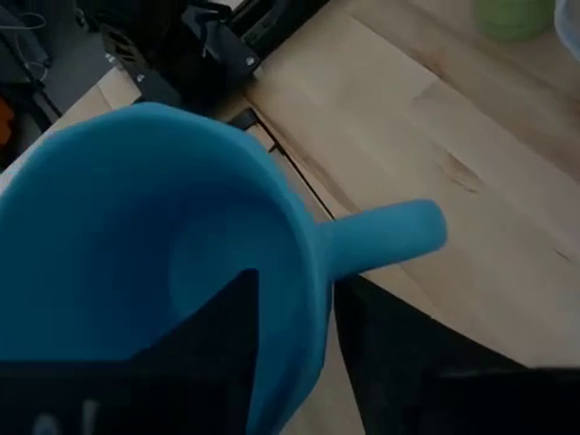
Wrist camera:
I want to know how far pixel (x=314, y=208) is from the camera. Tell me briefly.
Pixel (x=314, y=208) appears at a camera distance of 13.9 in.

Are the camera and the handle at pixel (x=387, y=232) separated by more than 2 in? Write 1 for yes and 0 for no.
1

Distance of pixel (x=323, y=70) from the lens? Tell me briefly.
Pixel (x=323, y=70) appears at a camera distance of 15.8 in.

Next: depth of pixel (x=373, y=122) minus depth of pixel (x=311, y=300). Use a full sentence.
Pixel (x=373, y=122) is farther from the camera than pixel (x=311, y=300) by 11.0 in.

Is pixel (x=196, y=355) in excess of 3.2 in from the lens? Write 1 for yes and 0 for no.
0

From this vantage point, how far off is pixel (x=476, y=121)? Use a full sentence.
The estimated depth of pixel (x=476, y=121) from the camera is 13.0 in.

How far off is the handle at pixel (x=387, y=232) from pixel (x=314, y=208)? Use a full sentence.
The straight-line distance between pixel (x=314, y=208) and the handle at pixel (x=387, y=232) is 10.0 in.

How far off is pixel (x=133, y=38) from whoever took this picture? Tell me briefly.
The camera depth at pixel (x=133, y=38) is 13.0 in.

